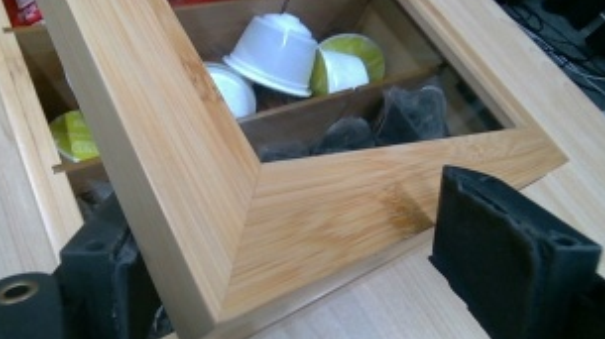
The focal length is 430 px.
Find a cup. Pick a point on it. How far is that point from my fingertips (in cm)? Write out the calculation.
Where the fingertips would meet: at (301, 189), depth: about 11.2 cm
Cup: at (272, 56), depth: about 22.0 cm
Forward = object depth - fingertip depth = 22.0 - 11.2 = 10.8 cm
Right of the fingertips: about -0.6 cm
Down from the fingertips: about -6.2 cm
Straight-line distance = sqrt(forward^2 + right^2 + down^2) = sqrt(10.8^2 + (-0.6)^2 + (-6.2)^2) = 12.5 cm
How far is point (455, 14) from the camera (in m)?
0.422
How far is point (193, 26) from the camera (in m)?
0.222
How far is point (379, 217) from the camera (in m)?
0.098
